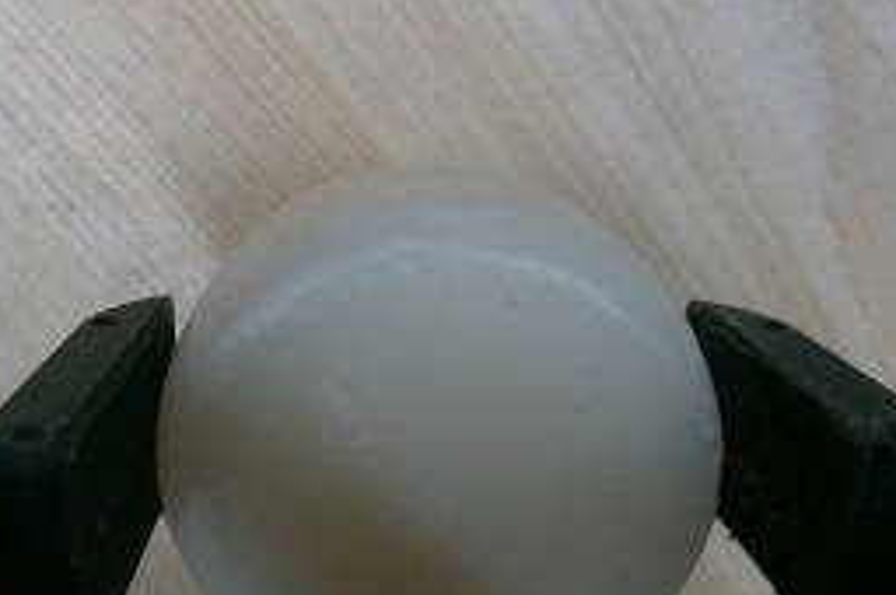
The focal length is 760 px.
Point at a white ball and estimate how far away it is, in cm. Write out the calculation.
Location: (439, 425)
Opposite edges: (159, 437), (719, 437)
Apparent size = 719 - 159 = 560 px
True size: about 5.9 cm
Depth = focal length * true size / apparent size = 760 * 5.9 / 560 = 8.0 cm
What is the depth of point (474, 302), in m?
0.072
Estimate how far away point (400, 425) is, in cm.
7.4
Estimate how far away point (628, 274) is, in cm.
7.7
